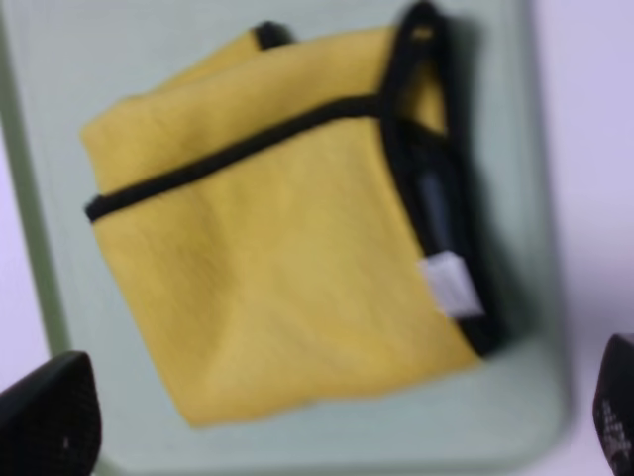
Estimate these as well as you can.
- Suppose you drive the end effector forward by 0.1m. Would you still come up short of the tray at (x=75, y=55)?
- yep
- Horizontal alignment with the tray at (x=75, y=55) requires moving which way, left or right? Tell me briefly.
- Going by the photo, left.
- My camera shows the tray at (x=75, y=55); should I move up or down in this frame to point straight at it? Tell me briefly.
- Should be up.
